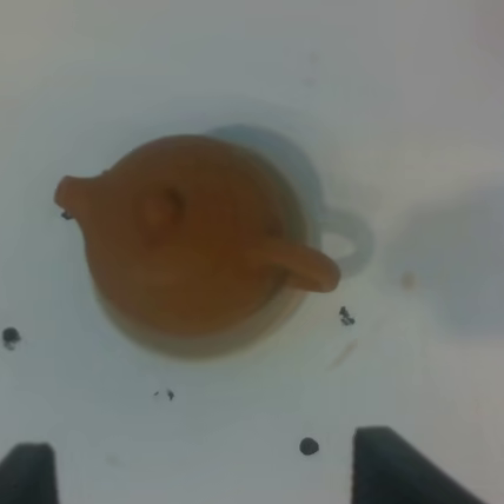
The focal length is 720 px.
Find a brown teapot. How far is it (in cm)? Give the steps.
Pixel: (189, 252)
Endpoints: (93, 277), (277, 201)
Size in pixels = √((277 - 93)² + (277 - 201)²) = 199 px
True size ≈ 8.3 cm
Distance = focal length · true size / size in pixels = 720 · 8.3 / 199 = 30.0 cm
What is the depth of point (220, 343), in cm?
33.0
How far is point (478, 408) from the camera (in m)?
0.305
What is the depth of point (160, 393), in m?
0.339
